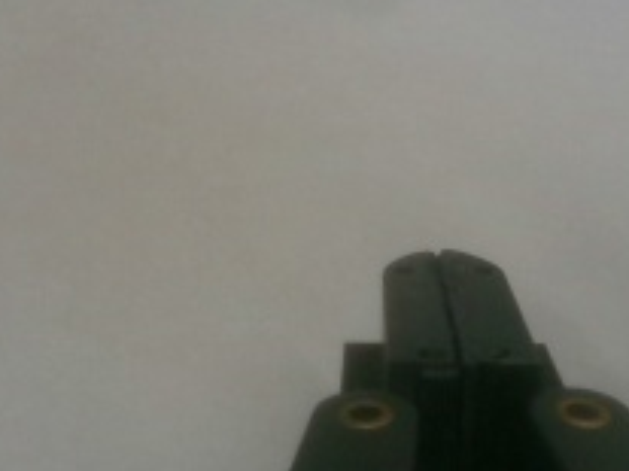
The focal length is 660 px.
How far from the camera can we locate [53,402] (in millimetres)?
158

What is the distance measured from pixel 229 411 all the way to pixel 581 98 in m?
0.14

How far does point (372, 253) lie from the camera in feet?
0.56

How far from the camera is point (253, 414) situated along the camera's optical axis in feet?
0.49

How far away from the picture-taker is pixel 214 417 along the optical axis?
5.97 inches

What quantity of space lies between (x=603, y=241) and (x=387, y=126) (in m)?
0.07

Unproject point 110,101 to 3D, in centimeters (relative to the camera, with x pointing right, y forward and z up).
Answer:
(-6.2, 21.4, 4.1)

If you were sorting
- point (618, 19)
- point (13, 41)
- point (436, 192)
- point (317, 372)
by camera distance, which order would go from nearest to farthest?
point (317, 372) < point (436, 192) < point (618, 19) < point (13, 41)

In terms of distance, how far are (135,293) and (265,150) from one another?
2.18 inches

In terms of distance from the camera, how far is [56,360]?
164 millimetres

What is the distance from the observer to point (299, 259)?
0.17m

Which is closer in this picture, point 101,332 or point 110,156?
point 101,332

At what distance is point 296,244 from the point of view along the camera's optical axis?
0.18 meters

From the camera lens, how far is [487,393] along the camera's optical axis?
0.255 feet

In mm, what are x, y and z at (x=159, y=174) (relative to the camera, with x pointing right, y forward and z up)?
(-44, 194, 17)

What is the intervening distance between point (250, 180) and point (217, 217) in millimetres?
15

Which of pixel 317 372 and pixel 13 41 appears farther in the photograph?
pixel 13 41

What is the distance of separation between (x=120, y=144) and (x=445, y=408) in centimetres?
15.2

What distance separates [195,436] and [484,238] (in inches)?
3.40

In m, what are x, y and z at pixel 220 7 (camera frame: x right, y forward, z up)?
(-0.032, 0.235, 0.079)

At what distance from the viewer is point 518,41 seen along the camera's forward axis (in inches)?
8.31

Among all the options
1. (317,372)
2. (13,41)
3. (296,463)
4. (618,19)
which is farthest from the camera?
(13,41)

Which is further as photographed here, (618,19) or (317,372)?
(618,19)
